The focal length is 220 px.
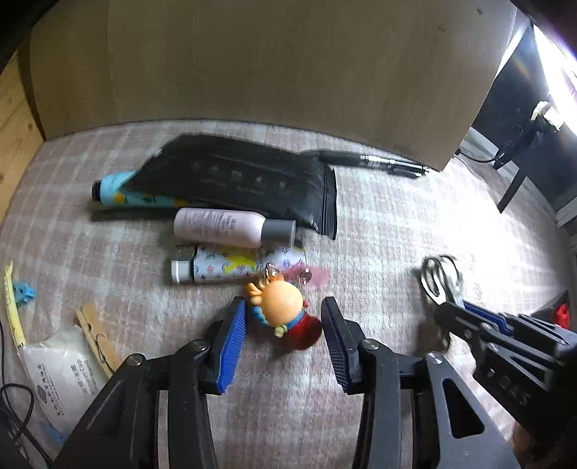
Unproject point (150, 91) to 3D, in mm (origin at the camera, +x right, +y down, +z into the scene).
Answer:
(-132, -149, 147)

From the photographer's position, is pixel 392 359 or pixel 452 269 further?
pixel 452 269

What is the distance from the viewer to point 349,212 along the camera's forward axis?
15.8 centimetres

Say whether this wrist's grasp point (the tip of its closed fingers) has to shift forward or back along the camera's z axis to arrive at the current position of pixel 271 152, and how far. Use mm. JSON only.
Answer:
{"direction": "forward", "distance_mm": 25}

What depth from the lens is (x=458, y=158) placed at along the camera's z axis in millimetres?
231

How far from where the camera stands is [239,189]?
0.133 meters

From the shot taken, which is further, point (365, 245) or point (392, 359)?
point (365, 245)

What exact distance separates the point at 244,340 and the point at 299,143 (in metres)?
0.163

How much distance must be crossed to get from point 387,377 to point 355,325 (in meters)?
0.036

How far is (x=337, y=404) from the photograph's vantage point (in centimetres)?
10.6

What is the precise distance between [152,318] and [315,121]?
206 mm

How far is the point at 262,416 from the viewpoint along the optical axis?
9.9 cm

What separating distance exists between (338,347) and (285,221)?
72 mm

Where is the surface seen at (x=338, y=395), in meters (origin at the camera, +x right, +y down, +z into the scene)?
(0.031, 0.091, 0.109)

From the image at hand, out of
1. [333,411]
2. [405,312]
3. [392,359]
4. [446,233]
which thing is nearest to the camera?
[392,359]

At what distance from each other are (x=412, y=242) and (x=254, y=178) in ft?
0.425

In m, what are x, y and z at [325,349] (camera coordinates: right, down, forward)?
(0.023, 0.062, 0.119)

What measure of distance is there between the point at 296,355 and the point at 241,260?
0.210 ft

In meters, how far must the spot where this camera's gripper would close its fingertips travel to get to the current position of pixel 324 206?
0.066

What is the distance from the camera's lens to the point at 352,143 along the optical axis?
0.643 ft

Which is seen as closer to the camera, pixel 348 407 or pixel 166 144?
pixel 348 407

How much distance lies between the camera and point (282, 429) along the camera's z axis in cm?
9.6

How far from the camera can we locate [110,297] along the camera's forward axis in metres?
0.109

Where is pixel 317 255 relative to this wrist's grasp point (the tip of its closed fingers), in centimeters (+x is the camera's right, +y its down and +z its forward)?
(2.1, -2.7, 1.1)

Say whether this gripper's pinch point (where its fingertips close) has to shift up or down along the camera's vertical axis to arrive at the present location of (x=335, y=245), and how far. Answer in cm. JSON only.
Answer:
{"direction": "up", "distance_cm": 3.4}

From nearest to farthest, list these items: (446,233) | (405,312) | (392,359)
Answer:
(392,359) → (405,312) → (446,233)

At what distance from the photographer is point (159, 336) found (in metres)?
0.107
